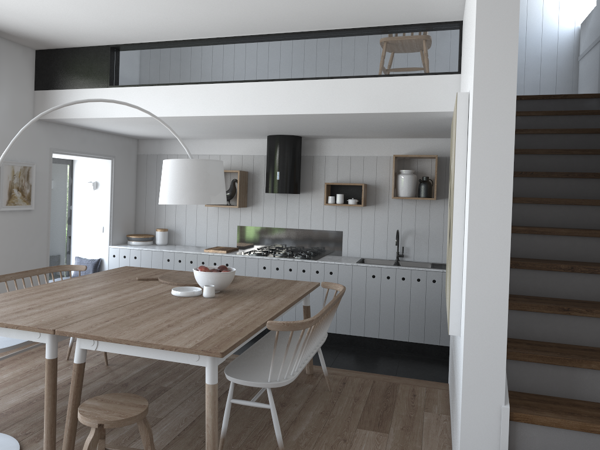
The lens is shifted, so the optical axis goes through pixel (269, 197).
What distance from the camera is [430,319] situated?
17.4 ft

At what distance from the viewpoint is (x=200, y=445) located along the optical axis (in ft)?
9.92

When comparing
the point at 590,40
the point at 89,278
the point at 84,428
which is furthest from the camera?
the point at 590,40

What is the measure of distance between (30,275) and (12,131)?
163 centimetres

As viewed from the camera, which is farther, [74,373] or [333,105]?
[333,105]

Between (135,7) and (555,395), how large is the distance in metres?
3.66

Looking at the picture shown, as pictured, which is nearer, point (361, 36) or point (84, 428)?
point (84, 428)

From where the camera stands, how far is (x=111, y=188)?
652cm

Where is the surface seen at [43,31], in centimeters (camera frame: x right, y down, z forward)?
(-200, -146, 457)

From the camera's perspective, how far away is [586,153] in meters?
3.85

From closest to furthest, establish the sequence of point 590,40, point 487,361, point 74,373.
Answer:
point 487,361
point 74,373
point 590,40

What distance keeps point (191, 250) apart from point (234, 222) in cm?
66

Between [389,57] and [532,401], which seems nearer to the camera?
[532,401]

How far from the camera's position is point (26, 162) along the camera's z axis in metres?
5.15

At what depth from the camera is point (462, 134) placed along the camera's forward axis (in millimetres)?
2588

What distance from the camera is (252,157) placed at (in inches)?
256

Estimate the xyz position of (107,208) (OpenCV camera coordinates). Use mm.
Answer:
(-2046, 139, 6517)

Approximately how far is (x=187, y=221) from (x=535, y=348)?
487cm

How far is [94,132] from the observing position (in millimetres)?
6149

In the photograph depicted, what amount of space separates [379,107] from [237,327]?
223 cm

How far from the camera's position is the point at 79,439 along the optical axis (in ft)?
9.98

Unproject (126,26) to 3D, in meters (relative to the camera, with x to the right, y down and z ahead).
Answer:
(-1.21, -1.44, 4.35)

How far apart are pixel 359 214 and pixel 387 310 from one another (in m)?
1.21
